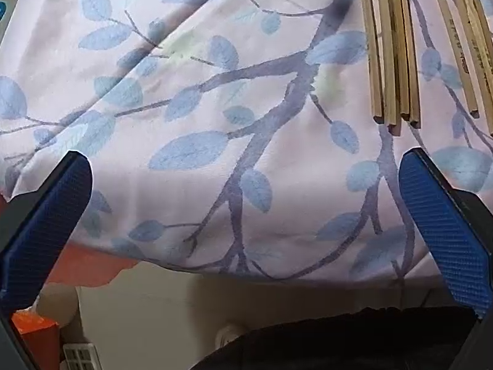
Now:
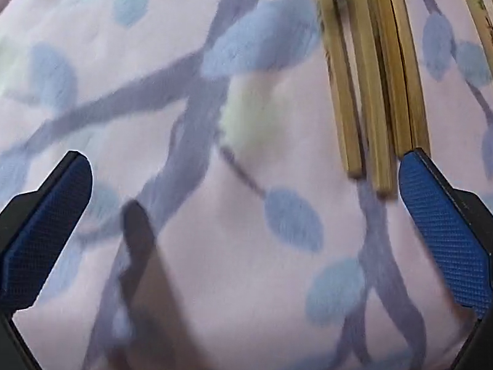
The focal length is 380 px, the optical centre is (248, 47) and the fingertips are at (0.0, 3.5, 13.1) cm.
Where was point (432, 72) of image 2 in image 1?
[425, 77]
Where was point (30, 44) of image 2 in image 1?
[210, 35]
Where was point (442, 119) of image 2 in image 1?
[428, 102]
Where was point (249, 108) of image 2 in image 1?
[327, 80]
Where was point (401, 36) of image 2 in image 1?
[409, 57]
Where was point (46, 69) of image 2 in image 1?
[220, 49]
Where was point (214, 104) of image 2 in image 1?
[310, 76]
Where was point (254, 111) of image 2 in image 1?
[329, 82]
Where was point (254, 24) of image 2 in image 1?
[333, 41]
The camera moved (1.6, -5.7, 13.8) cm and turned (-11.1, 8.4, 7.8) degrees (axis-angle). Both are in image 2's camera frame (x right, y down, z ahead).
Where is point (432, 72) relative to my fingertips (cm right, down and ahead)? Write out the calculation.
Match in image 1: (425, 77)
Lens distortion: noticeable, but triangulation still works here
With the camera's turn undone = (425, 77) rotated by (11.1, -8.4, -7.8) degrees = (360, -16)
Parallax in y = -16 − 72 = -88 px
Pixels from centre = -16 − 47 = -63 px
Depth = (focal length × move down − pixels from centre × move ahead) ÷ parallax = (380 × (-5.7) − (-63) × 13.8) ÷ (-88) = (-2166 − (-869.4)) ÷ (-88) = -1296.6 ÷ (-88) = 14.7 cm
Right of the camera ≈ 7.7 cm
Down from the camera ≈ 1.1 cm
Offset = (right, down, depth) − fingertips = (7.7, 1.1, 14.7) − (0.0, 3.5, 13.1) = (7.7, -2.4, 1.6) cm
Between the fingers? no
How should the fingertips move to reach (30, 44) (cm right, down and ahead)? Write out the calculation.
Match in image 1: (210, 35)
Lens distortion: too large to triangulate
Depth ≈ 14.3 cm
Right of the camera ≈ -9.3 cm
Down from the camera ≈ -0.1 cm
Offset = (right, down, depth) − fingertips = (-9.3, -0.1, 14.3) − (0.0, 3.5, 13.1) = (-9.3, -3.6, 1.2) cm
Between the fingers? no
